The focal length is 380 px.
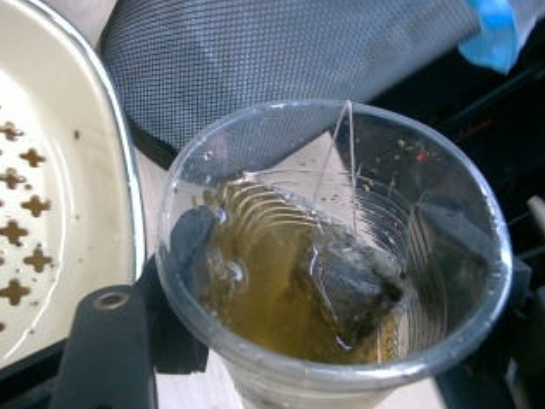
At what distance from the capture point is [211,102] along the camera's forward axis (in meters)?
0.271

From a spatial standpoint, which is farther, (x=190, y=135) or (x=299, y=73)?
(x=190, y=135)

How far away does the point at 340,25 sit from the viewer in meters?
0.209

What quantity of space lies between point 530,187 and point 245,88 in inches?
75.94

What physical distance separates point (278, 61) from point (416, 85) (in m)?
1.638

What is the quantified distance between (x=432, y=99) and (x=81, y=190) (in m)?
1.757

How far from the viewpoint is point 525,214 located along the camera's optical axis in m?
1.799

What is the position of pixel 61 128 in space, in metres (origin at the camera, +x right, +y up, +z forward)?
(-0.074, 0.027, 0.134)

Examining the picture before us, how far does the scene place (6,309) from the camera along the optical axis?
0.107 m

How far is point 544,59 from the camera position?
181.2cm

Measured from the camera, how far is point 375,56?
225mm

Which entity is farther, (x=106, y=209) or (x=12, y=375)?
(x=106, y=209)

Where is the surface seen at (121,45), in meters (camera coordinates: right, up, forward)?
(-0.111, 0.117, 0.278)

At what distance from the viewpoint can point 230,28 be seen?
230 millimetres

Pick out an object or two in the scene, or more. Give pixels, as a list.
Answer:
- cup (333, 257)
- dark tea bag (350, 285)

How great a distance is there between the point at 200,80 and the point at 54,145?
0.144 meters

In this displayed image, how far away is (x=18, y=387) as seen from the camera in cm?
6.2

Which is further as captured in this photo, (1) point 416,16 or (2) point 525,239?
(2) point 525,239
